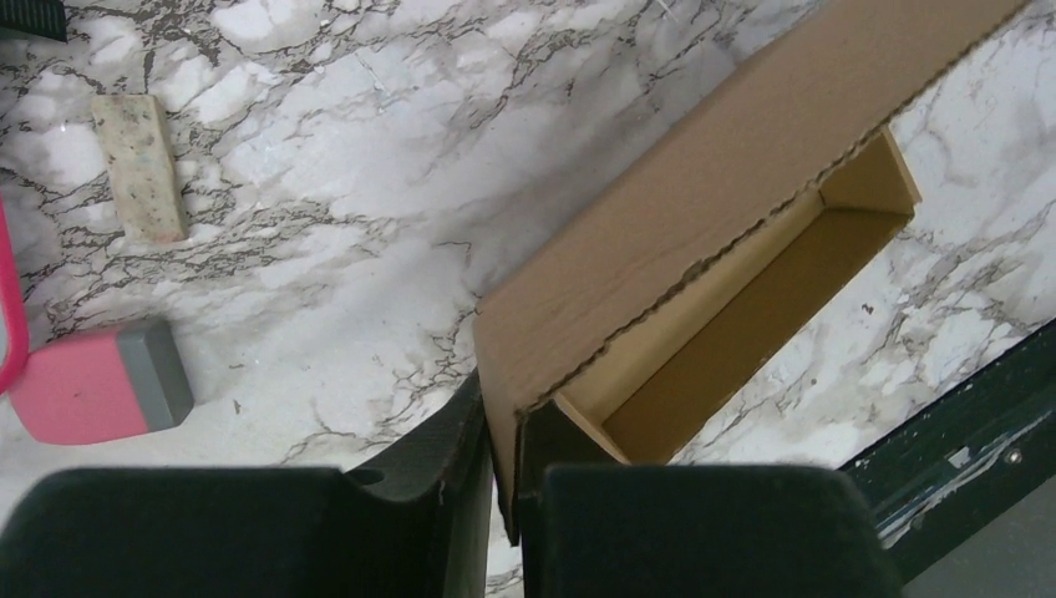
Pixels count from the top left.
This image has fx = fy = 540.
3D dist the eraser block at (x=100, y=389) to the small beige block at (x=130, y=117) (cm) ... 10.3
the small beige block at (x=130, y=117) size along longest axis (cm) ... 5.3
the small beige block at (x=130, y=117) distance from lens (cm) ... 19.3
